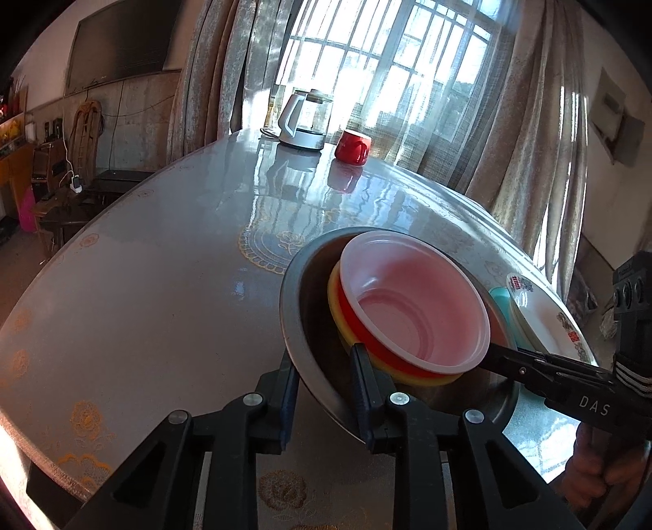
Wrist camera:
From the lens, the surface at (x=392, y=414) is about 2.9 in away.
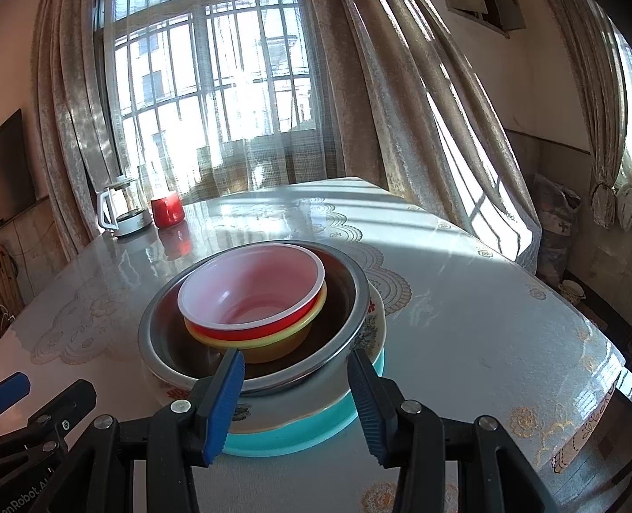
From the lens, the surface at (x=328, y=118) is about 43.2 in away.
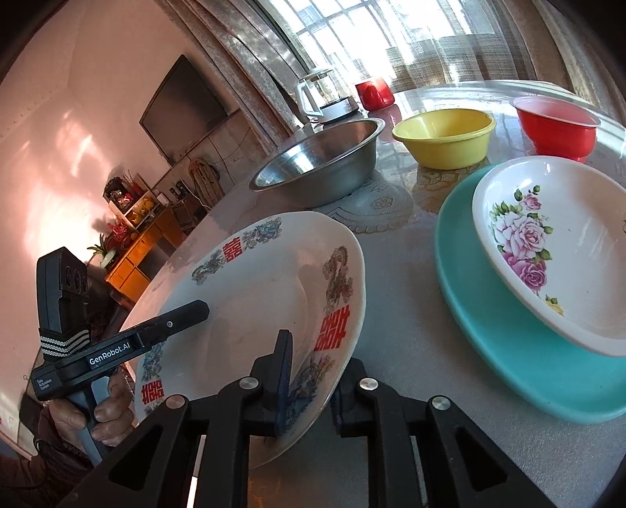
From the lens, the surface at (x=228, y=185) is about 70.9 in away.
